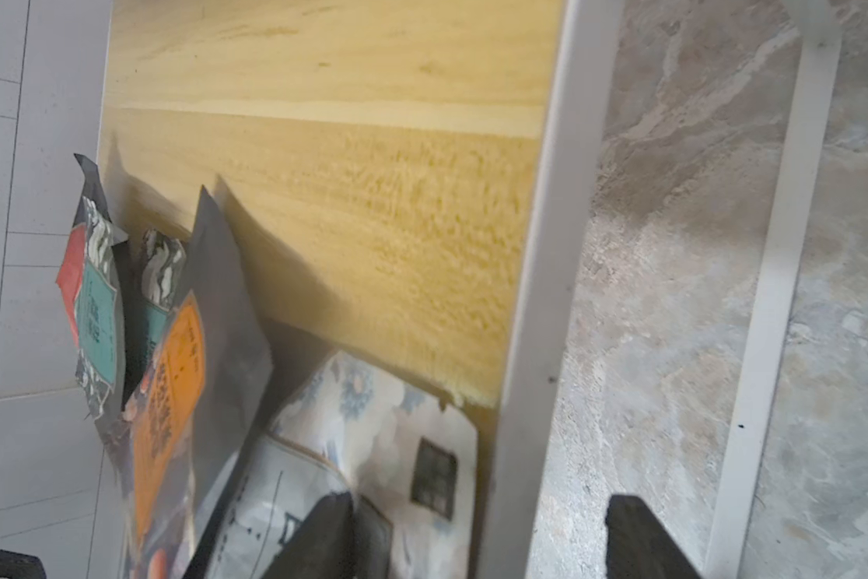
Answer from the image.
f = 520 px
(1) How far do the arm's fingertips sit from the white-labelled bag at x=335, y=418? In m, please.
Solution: 0.031
